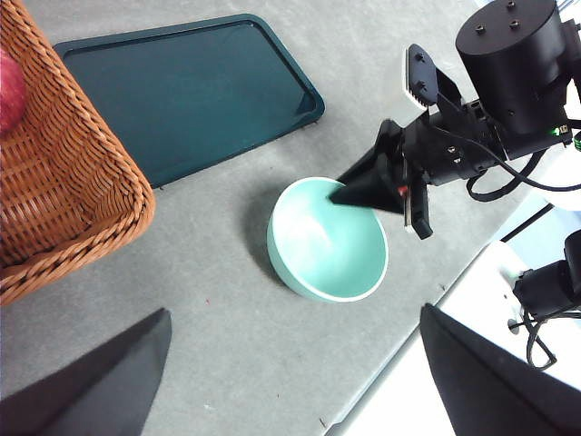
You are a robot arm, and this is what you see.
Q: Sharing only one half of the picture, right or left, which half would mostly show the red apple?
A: Left
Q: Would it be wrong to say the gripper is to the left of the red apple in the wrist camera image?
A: Yes
